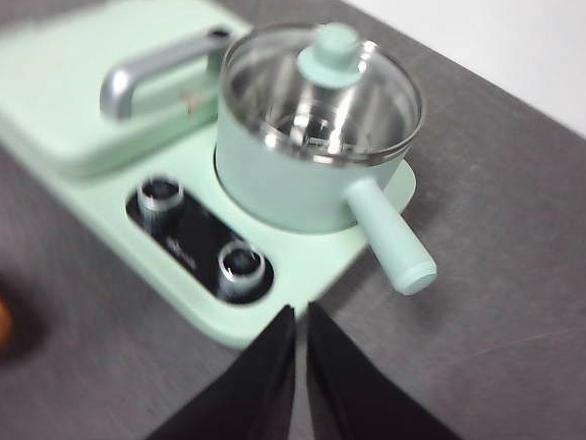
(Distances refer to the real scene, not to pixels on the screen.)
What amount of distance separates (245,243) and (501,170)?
1.236 feet

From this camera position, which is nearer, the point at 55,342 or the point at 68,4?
the point at 55,342

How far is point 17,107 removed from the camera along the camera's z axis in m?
0.35

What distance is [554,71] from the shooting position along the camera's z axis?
2.042 feet

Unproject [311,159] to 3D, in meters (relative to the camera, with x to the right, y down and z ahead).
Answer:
(0.013, -0.041, 0.307)

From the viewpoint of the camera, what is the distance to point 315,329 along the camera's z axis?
10.4 cm

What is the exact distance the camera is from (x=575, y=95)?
62.3cm

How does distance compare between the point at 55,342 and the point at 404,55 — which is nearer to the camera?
the point at 55,342

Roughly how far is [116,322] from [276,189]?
0.16 meters

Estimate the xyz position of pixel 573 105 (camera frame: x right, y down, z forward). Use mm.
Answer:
(389, -159, 631)

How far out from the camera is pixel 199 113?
0.40 meters

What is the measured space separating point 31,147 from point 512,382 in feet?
1.41

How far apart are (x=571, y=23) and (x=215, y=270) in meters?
0.56

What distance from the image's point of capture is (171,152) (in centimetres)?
39.5

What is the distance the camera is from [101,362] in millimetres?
333

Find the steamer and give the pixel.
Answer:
(306, 161)

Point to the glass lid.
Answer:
(321, 83)

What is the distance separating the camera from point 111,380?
0.33 metres

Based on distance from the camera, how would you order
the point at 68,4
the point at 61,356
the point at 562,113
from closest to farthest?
the point at 61,356
the point at 68,4
the point at 562,113
